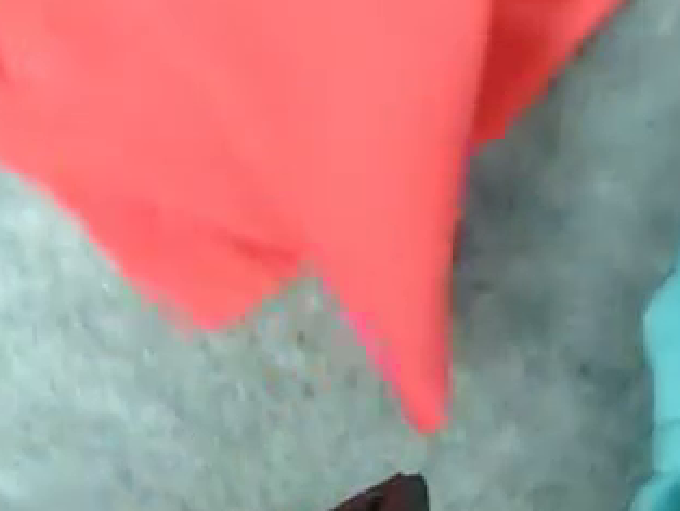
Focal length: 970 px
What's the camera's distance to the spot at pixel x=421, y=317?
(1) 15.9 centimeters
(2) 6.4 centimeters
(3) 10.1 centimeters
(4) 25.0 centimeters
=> 1
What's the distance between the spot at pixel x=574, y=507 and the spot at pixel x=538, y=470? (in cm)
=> 1.2 centimeters.
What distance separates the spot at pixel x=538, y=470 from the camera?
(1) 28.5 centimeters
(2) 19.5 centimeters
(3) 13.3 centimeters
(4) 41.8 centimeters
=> 2
